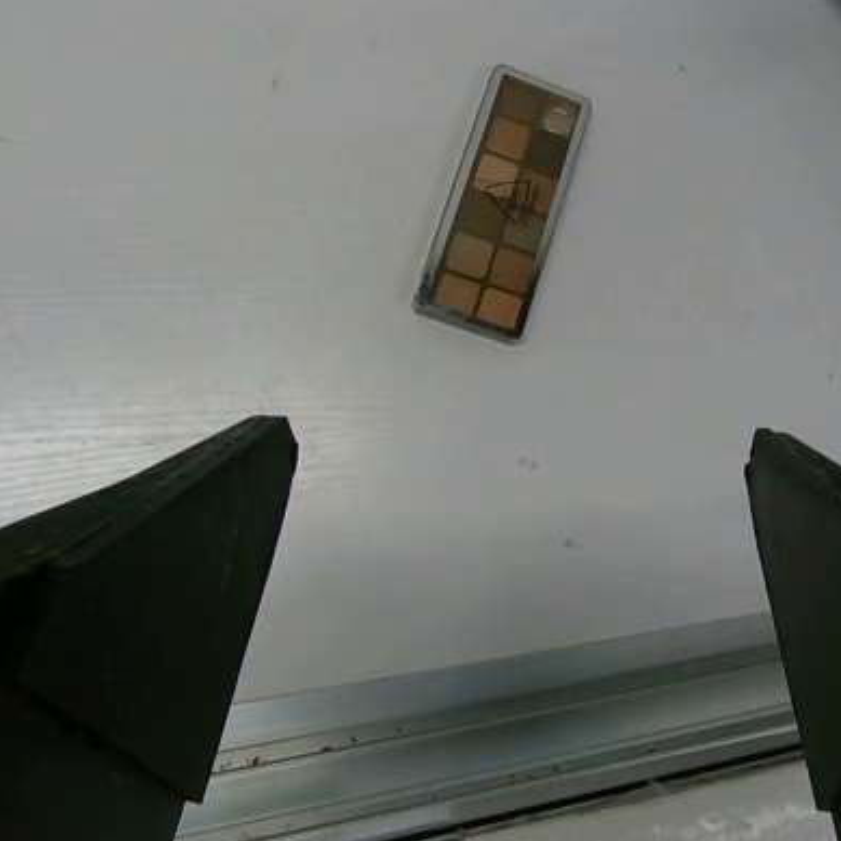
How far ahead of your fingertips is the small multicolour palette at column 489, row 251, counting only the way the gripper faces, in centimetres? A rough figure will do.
20

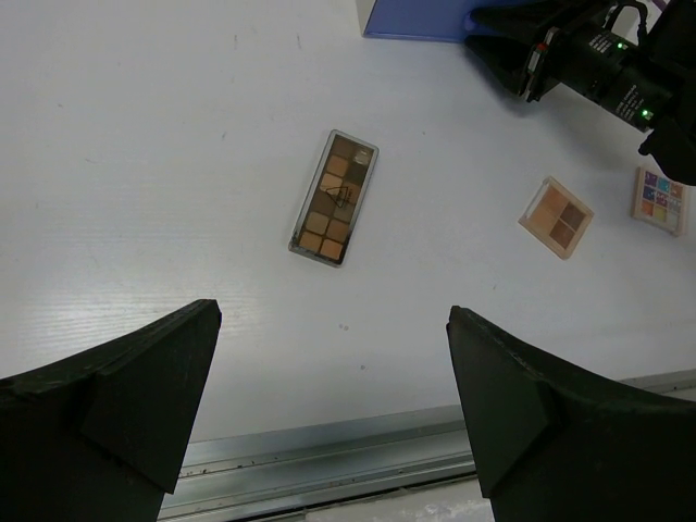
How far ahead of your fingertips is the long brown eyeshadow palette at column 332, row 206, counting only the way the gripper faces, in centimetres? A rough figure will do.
22

